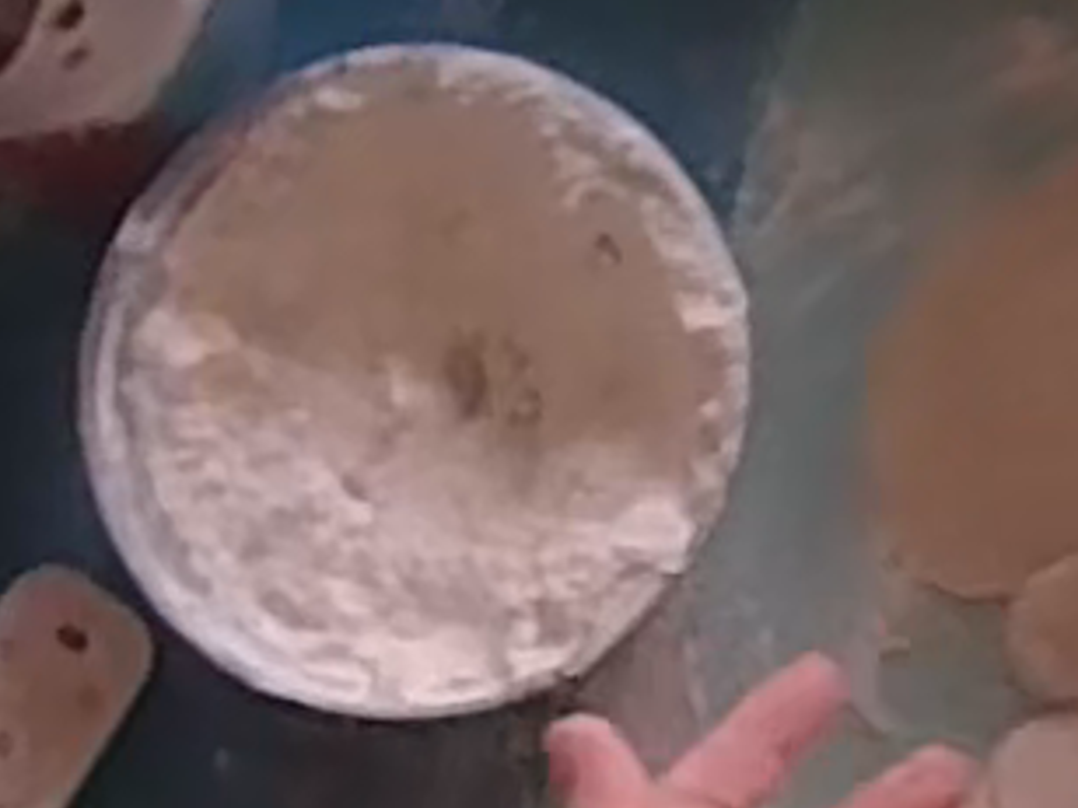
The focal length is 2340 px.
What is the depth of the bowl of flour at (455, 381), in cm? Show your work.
Edges: (75, 381), (750, 381)
Real size ≈ 14.7 cm
Apparent size = 750 - 75 = 675 px
Depth = focal length · real size / apparent size = 2340 · 14.7 / 675 = 51.0 cm
